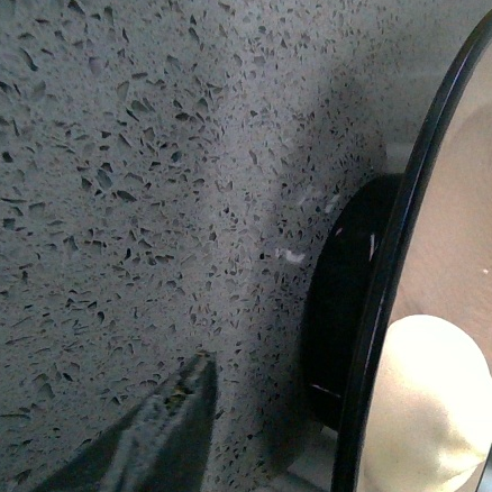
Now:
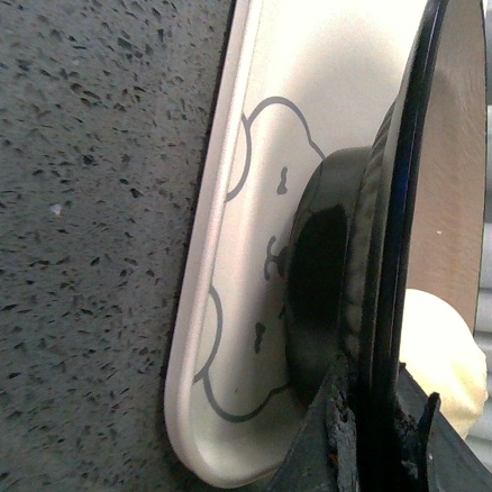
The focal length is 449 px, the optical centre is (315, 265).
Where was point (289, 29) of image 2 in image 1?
out of view
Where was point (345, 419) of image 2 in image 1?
on the gripper
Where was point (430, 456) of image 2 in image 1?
on the gripper
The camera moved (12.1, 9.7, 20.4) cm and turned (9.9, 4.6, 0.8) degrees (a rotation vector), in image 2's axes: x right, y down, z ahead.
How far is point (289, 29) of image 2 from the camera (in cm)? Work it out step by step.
Match in image 1: out of view, so can't triangulate
Depth by eye ≈ 15.8 cm
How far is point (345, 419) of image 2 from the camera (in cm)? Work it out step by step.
Match in image 1: it moves with the camera, so can't triangulate
Depth by eye ≈ 7.4 cm
